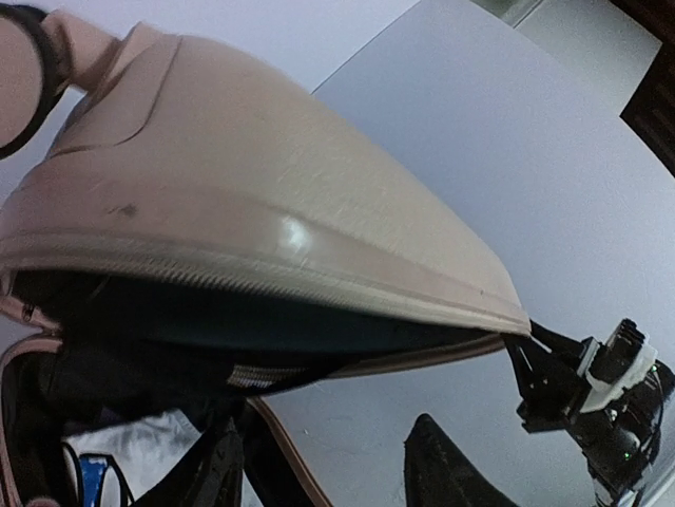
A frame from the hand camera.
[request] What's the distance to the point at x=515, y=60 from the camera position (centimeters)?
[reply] The camera is 57.5 cm from the point at x=515, y=60.
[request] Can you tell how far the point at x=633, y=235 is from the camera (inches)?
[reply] Around 19.0 in.
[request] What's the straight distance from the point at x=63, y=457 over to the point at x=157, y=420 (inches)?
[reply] Around 6.0 in.
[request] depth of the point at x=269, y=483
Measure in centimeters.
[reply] It's about 42.8 cm away.
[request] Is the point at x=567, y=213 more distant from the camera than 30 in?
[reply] No
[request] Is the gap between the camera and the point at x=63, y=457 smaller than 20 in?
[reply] Yes
